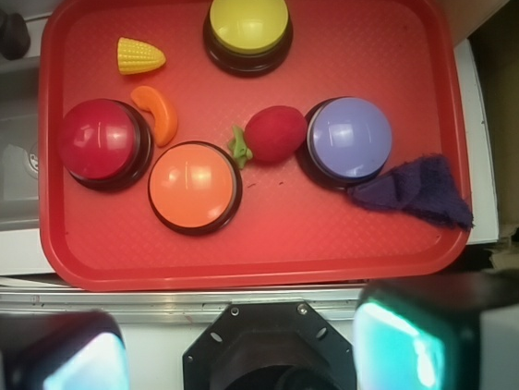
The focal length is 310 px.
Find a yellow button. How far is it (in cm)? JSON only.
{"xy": [249, 26], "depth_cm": 26.3}
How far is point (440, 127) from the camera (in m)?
0.301
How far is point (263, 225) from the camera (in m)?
0.295
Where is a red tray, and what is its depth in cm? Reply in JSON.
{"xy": [267, 252], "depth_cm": 29.4}
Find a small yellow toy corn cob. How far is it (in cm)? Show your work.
Location: (140, 56)
Opposite edges: (117, 56), (164, 56)
Size in pixels = 164 - 117 = 47 px
Real size ≈ 4.3 cm
Distance from the camera = focal length · real size / size in pixels = 310 · 4.3 / 47 = 28.4 cm
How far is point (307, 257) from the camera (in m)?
0.295
